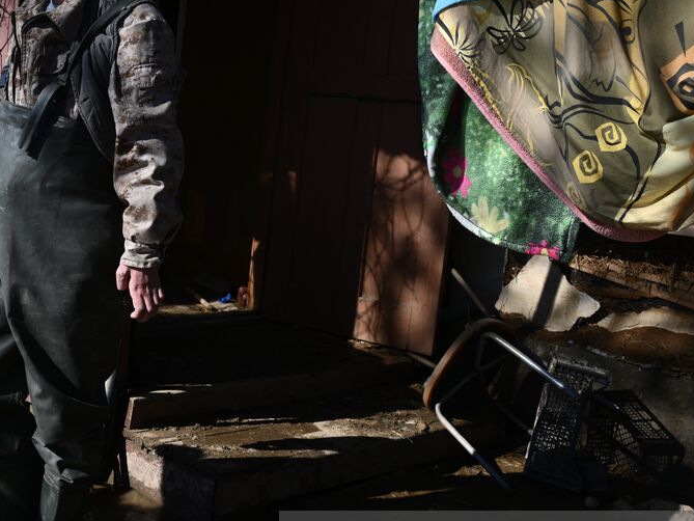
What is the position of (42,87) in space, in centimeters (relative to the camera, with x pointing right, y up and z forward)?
(-97, 55, 309)

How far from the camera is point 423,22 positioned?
96.7 inches

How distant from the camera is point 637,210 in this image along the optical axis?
2.19 meters

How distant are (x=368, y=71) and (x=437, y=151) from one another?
11.7ft

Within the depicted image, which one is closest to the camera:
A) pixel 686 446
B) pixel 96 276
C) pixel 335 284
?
pixel 96 276

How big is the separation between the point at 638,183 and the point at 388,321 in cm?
388

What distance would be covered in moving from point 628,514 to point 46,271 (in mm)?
3064

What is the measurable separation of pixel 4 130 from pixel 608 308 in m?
3.57

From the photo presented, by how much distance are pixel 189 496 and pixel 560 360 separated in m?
1.93

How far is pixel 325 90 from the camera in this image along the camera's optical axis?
243 inches

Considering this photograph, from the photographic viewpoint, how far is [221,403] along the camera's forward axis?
4.84 m

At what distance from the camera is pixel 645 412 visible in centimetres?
508

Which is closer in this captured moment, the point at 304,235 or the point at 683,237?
the point at 683,237

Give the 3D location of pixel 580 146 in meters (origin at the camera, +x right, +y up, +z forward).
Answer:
(0.49, 0.24, 2.20)

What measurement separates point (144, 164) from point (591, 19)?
140 centimetres

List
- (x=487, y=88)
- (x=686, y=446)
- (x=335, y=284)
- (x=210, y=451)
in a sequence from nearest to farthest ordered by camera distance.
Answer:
(x=487, y=88) < (x=210, y=451) < (x=686, y=446) < (x=335, y=284)

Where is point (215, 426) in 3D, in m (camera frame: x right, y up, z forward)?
(-0.62, -0.77, 4.67)

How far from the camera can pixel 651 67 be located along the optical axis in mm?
2109

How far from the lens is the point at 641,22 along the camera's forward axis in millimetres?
2110

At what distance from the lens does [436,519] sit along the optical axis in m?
4.45

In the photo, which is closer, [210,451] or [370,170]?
[210,451]

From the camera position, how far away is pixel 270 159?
6.37 m
